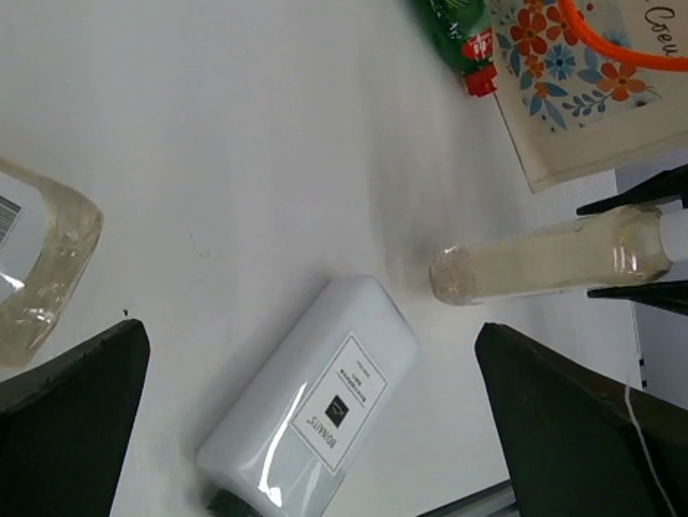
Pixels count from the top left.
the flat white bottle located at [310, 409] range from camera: 340 mm
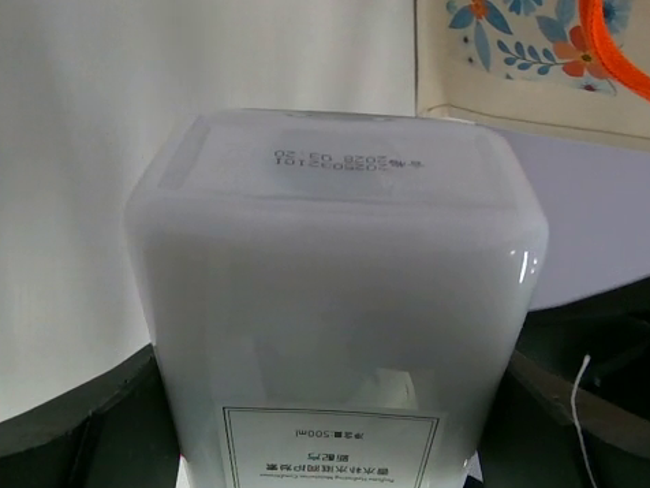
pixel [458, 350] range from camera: 94 mm
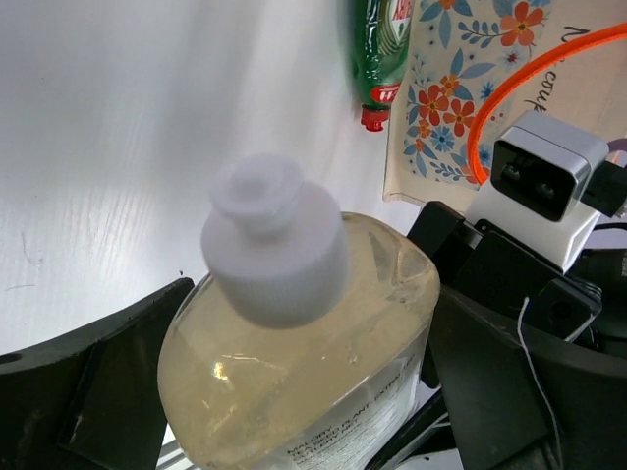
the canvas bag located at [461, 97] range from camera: 434 mm
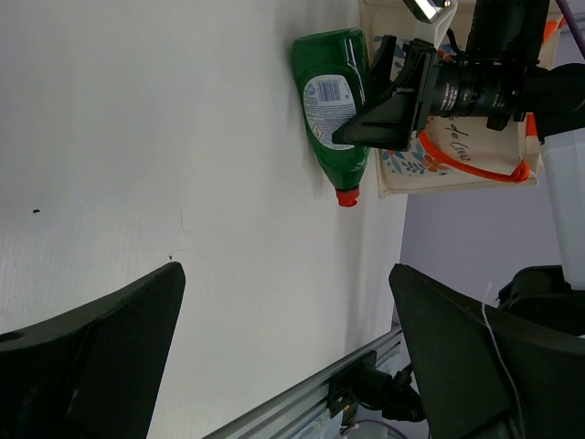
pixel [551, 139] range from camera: 362 mm
